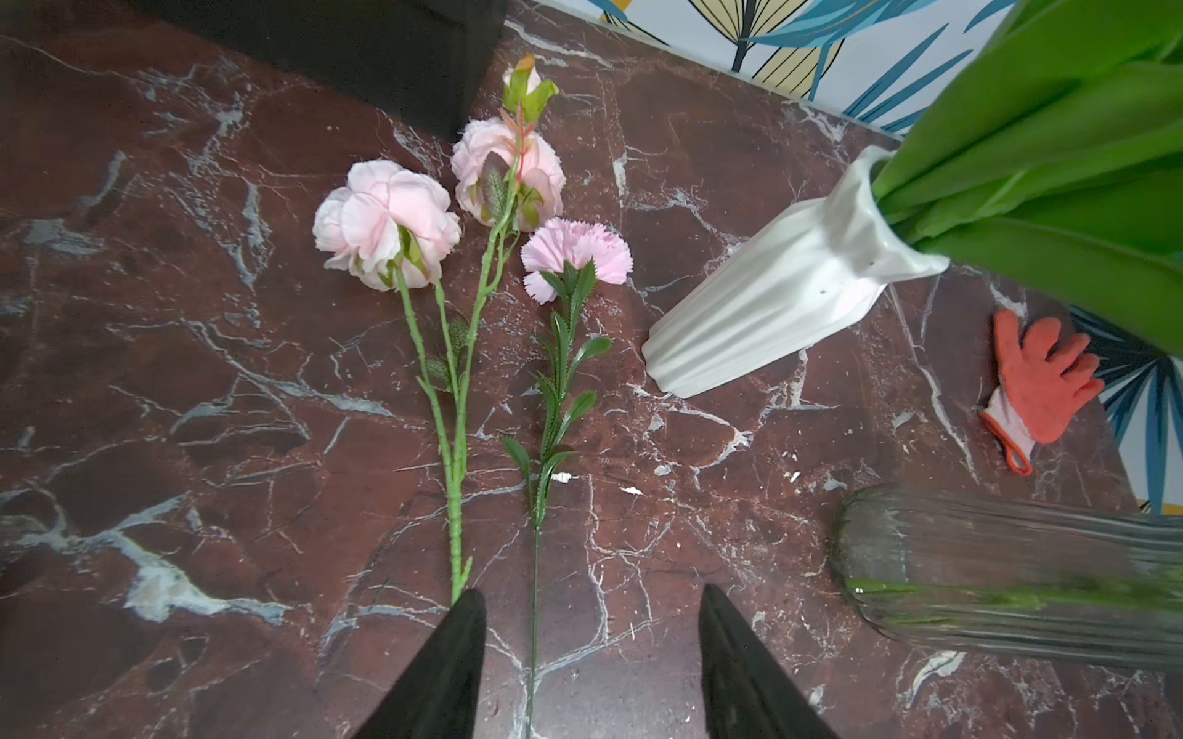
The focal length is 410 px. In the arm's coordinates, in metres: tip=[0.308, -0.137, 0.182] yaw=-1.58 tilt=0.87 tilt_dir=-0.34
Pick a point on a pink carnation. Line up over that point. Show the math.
Pink carnation: at (577, 256)
Spot straight below the gripper: (486, 552)
Error right in the picture ≈ 0.035 m
Error up in the picture ≈ 0.166 m
Picture right, in the arm's axes = (cos(yaw), sin(yaw)) = (cos(-1.58), sin(-1.58)) = (-0.009, -1.000)
Picture up, in the arm's axes = (-sin(yaw), cos(yaw)) = (1.000, -0.009)
Move = error right × picture right + error up × picture up = 0.035 × (-0.009, -1.000) + 0.166 × (1.000, -0.009) = (0.166, -0.036) m
Target = tip + move = (0.308, -0.137) + (0.166, -0.036) = (0.474, -0.173) m
Distance to move = √(0.166² + (-0.036)²) = 0.170 m
Lined up before moving (within 0.02 m)? 0.170 ≥ 0.02, so no
